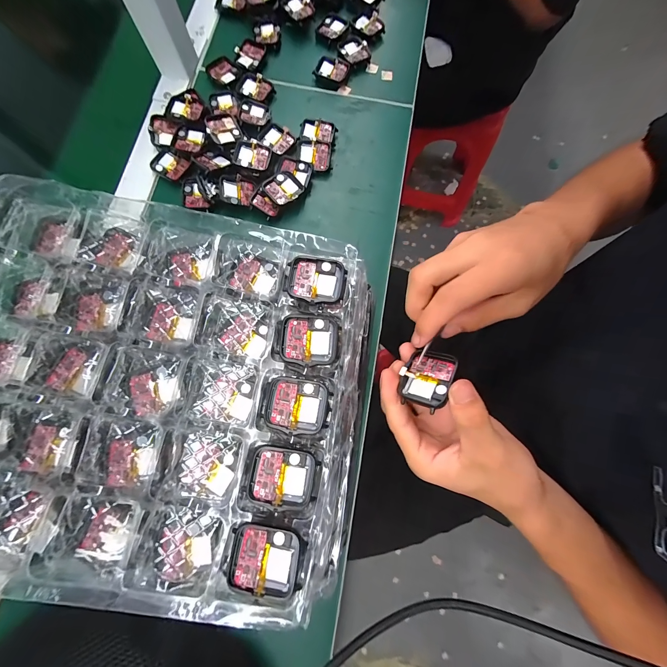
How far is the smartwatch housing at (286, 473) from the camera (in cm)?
19.6
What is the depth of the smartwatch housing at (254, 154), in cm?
34.4
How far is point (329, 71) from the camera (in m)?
0.385
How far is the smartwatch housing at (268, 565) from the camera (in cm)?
18.0
